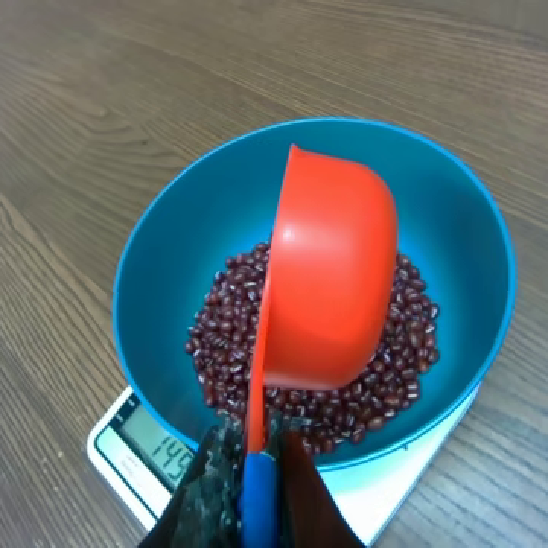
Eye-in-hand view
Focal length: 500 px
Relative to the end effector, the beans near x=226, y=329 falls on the left.
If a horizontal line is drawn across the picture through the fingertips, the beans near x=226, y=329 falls above it.
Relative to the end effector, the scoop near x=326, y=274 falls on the right.
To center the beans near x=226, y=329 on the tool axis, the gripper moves 2.1 cm left and 5.9 cm down.
